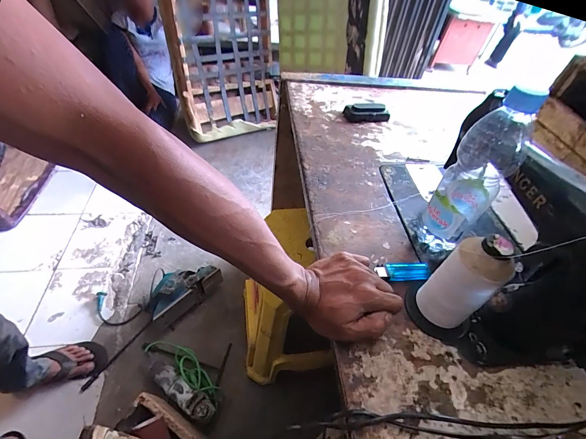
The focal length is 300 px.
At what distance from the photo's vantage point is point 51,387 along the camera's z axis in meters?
0.873

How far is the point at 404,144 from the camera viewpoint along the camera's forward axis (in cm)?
66.1

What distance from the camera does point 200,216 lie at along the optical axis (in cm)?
24.6

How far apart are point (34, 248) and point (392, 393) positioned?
56.62 inches

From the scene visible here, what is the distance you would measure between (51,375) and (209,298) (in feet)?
1.602

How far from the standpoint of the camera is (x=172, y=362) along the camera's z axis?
95.1 cm

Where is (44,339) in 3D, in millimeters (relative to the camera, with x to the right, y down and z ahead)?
(-819, 396, 984)

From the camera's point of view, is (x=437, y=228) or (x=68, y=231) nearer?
(x=437, y=228)

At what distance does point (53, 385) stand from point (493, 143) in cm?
121.0

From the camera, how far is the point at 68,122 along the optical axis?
0.186 metres

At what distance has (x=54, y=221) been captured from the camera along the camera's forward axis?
1.277m

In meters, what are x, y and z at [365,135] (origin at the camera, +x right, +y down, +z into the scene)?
(0.158, -0.182, 0.649)

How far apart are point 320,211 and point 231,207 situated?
0.791 ft

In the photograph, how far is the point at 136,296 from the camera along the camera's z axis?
1.106 meters

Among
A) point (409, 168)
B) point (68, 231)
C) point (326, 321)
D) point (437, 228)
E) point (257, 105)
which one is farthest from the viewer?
point (257, 105)

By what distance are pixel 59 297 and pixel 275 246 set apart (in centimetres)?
113.6

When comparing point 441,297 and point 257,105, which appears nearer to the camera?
point 441,297

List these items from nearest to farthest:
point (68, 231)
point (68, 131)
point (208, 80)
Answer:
point (68, 131)
point (68, 231)
point (208, 80)

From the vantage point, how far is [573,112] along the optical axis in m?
0.835

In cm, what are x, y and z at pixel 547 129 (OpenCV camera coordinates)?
(73.0, -26.0, 85.8)

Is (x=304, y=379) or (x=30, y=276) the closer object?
(x=304, y=379)

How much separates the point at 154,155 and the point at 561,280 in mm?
393

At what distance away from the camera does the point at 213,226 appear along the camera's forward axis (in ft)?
0.837
